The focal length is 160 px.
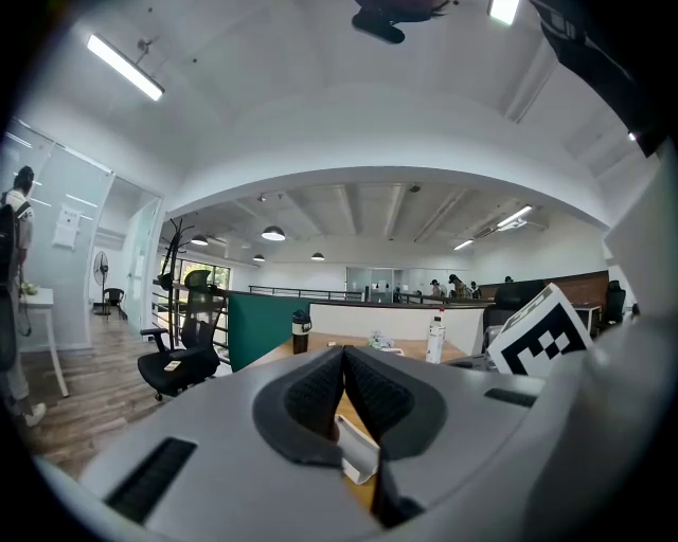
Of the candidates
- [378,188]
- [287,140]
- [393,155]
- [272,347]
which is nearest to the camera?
[272,347]

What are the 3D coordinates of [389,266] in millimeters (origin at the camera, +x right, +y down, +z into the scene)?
(1622, -130, 5092)

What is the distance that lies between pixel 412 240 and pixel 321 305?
16.032ft

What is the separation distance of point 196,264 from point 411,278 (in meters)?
7.343

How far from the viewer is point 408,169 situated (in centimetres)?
115.7

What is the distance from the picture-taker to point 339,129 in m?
1.295

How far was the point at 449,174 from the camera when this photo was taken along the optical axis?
1.105m

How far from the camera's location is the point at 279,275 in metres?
5.578

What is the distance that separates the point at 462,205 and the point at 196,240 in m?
7.081

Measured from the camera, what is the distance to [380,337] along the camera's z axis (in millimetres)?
772

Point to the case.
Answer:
(358, 454)

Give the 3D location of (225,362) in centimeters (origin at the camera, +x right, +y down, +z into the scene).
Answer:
(-118.1, 95.3, 128.8)

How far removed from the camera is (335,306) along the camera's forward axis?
3.431 ft

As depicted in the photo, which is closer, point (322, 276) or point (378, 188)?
point (378, 188)

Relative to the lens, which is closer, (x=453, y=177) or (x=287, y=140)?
(x=453, y=177)

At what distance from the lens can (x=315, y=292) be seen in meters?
5.187

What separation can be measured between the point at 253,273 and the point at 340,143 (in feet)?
18.857

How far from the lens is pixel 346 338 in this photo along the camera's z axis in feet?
3.167
